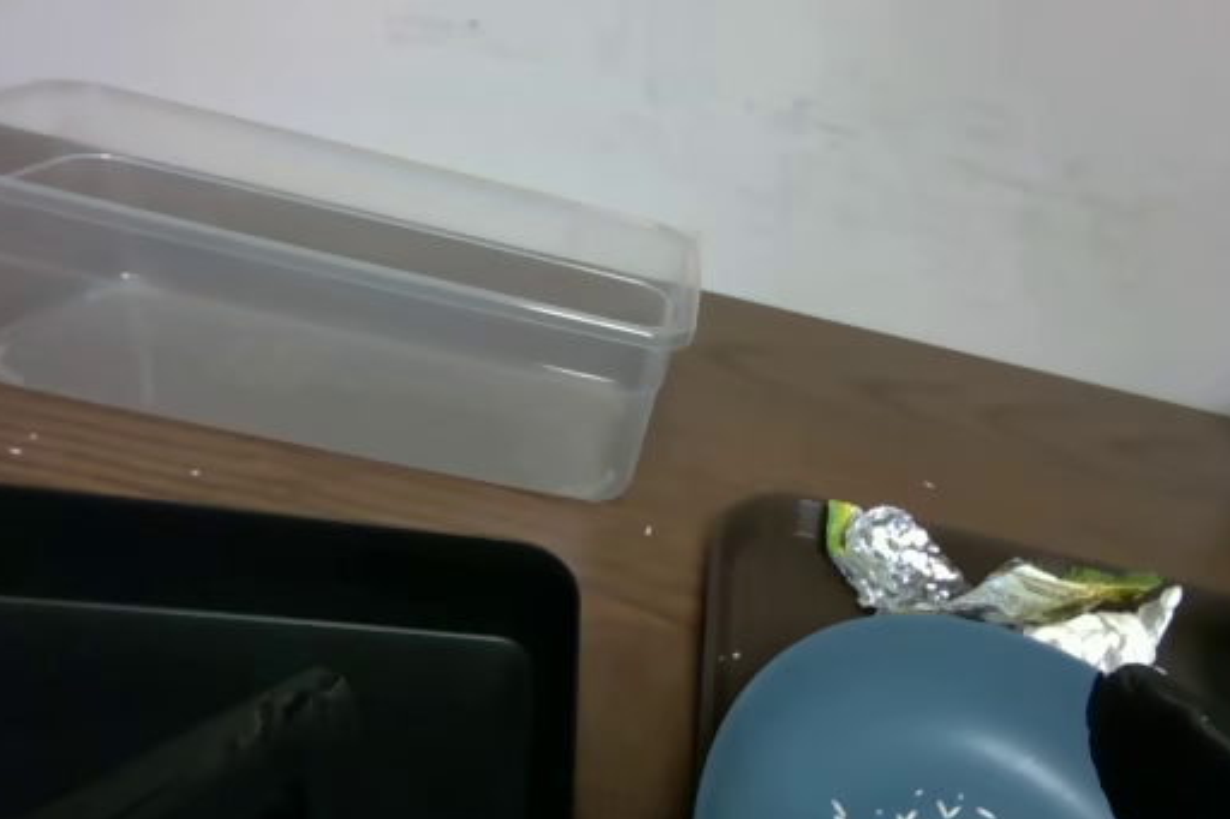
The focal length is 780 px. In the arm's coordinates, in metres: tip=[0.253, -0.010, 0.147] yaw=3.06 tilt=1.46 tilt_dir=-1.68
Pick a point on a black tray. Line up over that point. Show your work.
Black tray: at (236, 599)
Spot straight below the gripper: below the picture
Offset right in the picture ≈ -0.130 m
Offset up in the picture ≈ 0.131 m
Picture right, in the arm's axes = (cos(yaw), sin(yaw)) = (cos(3.06), sin(3.06)) = (-0.997, 0.082)
Picture up, in the arm's axes = (-sin(yaw), cos(yaw)) = (-0.082, -0.997)
Move = offset right × picture right + offset up × picture up = -0.130 × (-0.997, 0.082) + 0.131 × (-0.082, -0.997) = (0.119, -0.141) m
New position = tip + move = (0.253, -0.010) + (0.119, -0.141) = (0.372, -0.151) m
Length of the move = √(0.119² + (-0.141)²) = 0.185 m
Lined up to begin with (within 0.02 m)? 0.185 ≥ 0.02, so no
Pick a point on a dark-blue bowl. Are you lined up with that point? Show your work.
Dark-blue bowl: at (909, 745)
Spot straight below the gripper: below the picture
Offset right in the picture ≈ 0.115 m
Offset up in the picture ≈ 0.120 m
Picture right, in the arm's axes = (cos(yaw), sin(yaw)) = (cos(3.06), sin(3.06)) = (-0.997, 0.082)
Picture up, in the arm's axes = (-sin(yaw), cos(yaw)) = (-0.082, -0.997)
Move = offset right × picture right + offset up × picture up = 0.115 × (-0.997, 0.082) + 0.120 × (-0.082, -0.997) = (-0.124, -0.110) m
New position = tip + move = (0.253, -0.010) + (-0.124, -0.110) = (0.129, -0.120) m
Length of the move = √((-0.124)² + (-0.110)²) = 0.166 m
Lined up (within 0.02 m)? 0.166 ≥ 0.02, so no
